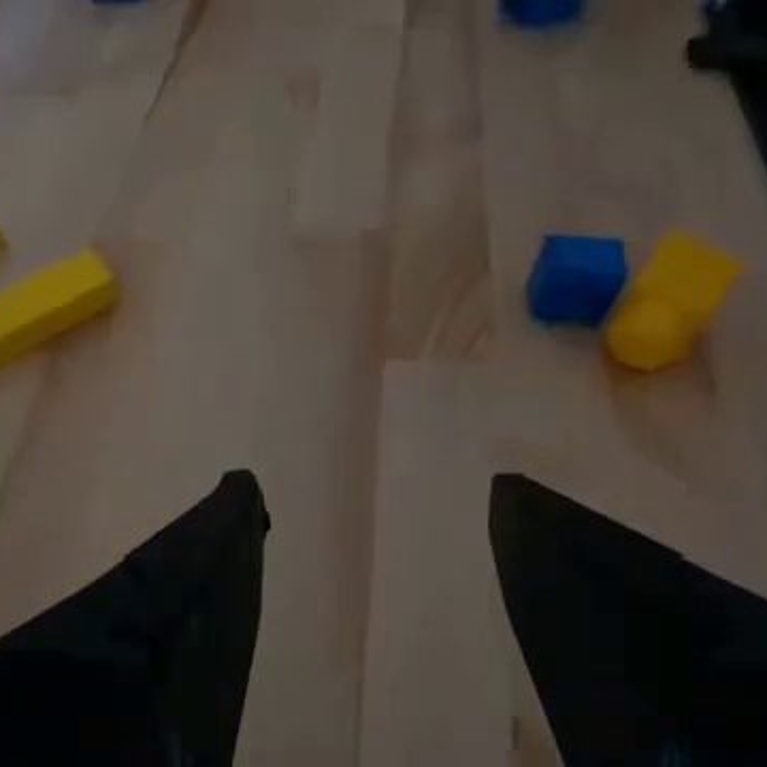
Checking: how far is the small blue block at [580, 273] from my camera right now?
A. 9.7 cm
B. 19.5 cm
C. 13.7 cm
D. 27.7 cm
D
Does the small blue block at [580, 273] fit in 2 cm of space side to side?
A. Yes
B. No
B
